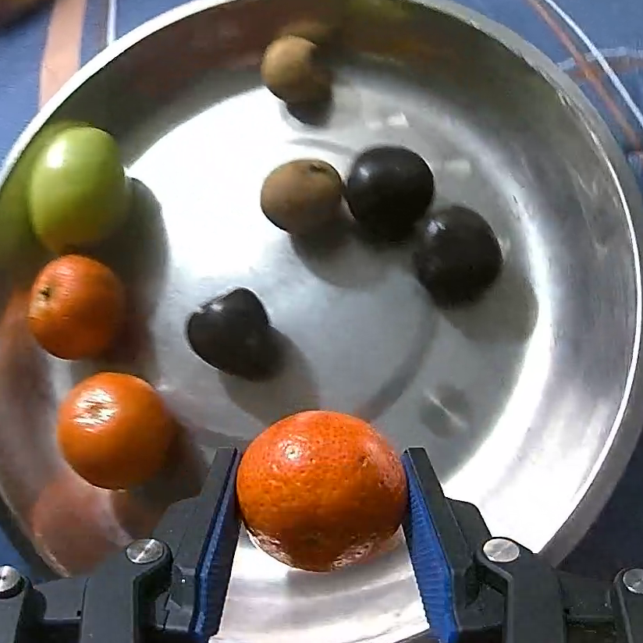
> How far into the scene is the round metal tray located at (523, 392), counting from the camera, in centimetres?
13.2 cm
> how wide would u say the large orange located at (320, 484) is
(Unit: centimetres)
3.7 cm
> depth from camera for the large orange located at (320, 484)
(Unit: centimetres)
9.6 cm
